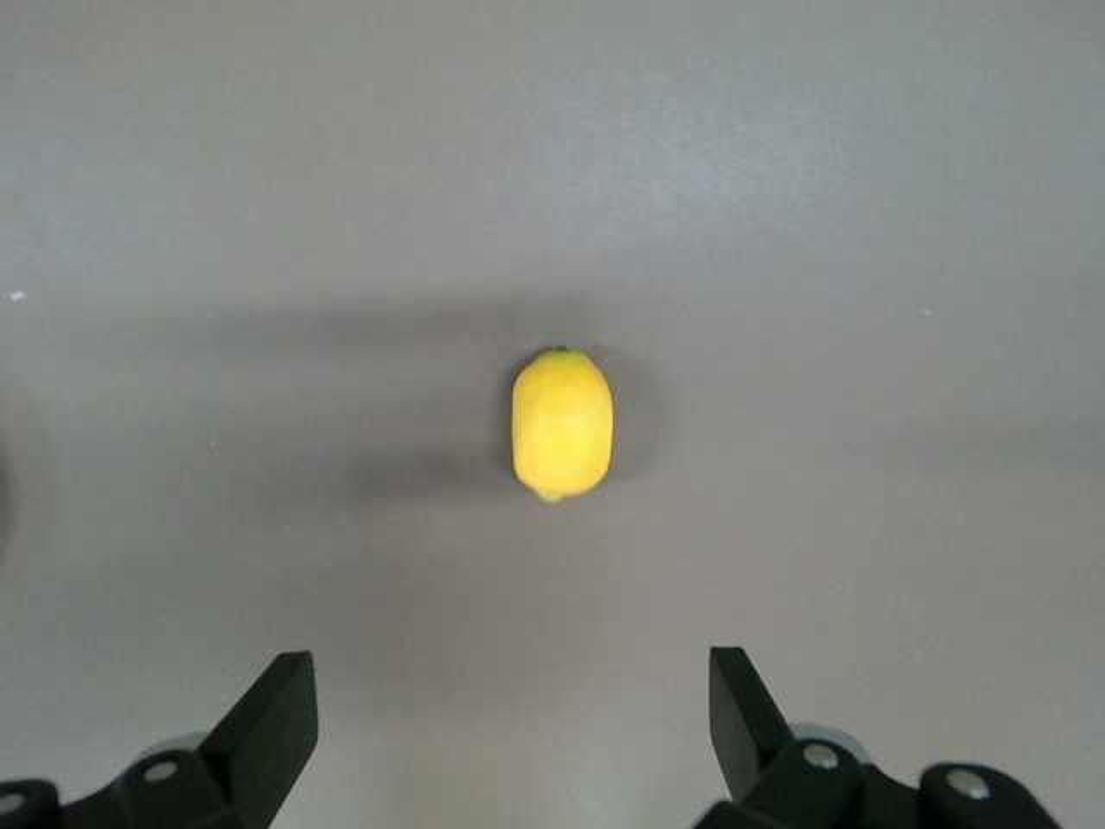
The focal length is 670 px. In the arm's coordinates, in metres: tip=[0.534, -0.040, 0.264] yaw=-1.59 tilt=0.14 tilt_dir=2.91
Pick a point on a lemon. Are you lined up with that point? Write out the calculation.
Lemon: pixel (561, 423)
Spot straight below the gripper: (544, 426)
Gap right in the image: about 0.009 m
Gap up in the image: about 0.001 m
Image right, in the arm's axes = (cos(yaw), sin(yaw)) = (cos(-1.59), sin(-1.59)) = (-0.019, -1.000)
Image up, in the arm's axes = (-sin(yaw), cos(yaw)) = (1.000, -0.019)
Move = gap right * image right + gap up * image up = 0.009 * (-0.019, -1.000) + 0.001 * (1.000, -0.019) = (0.001, -0.009) m
New position = tip + move = (0.534, -0.040) + (0.001, -0.009) = (0.535, -0.049) m
Distance to move = sqrt(0.001^2 + (-0.009)^2) = 0.009 m
Lined up (within 0.02 m)? 0.009 < 0.02, so yes
